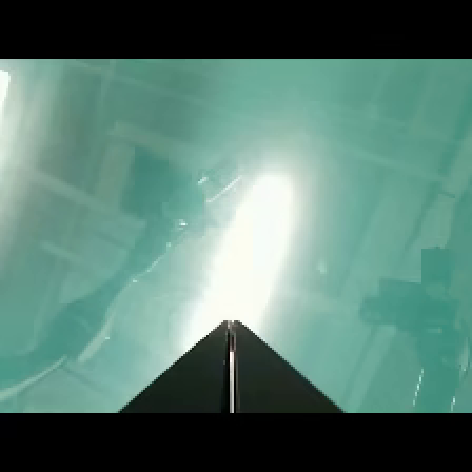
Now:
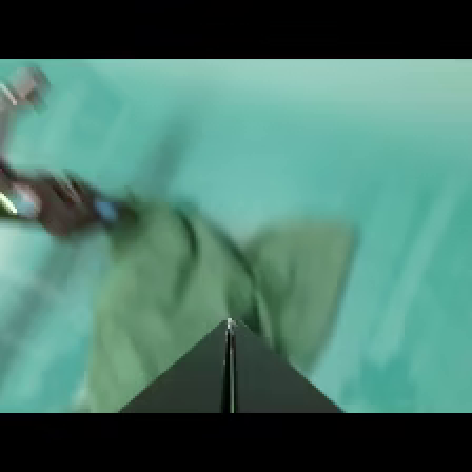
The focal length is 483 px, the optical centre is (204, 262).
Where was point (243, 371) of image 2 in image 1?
on the gripper
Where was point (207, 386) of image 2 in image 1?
on the gripper
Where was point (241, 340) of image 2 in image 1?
on the gripper
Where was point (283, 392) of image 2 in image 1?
on the gripper
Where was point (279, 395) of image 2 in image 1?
on the gripper
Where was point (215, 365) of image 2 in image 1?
on the gripper
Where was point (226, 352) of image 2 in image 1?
on the gripper
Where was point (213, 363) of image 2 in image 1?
on the gripper
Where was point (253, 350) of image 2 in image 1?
on the gripper
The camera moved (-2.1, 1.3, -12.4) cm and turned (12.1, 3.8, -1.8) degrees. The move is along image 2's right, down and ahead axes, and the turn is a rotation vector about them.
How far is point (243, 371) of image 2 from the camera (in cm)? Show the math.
Same point in image 1: it moves with the camera, so can't triangulate
Depth ≈ 12.5 cm
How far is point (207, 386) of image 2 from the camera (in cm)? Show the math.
Same point in image 1: it moves with the camera, so can't triangulate
Depth ≈ 11.5 cm
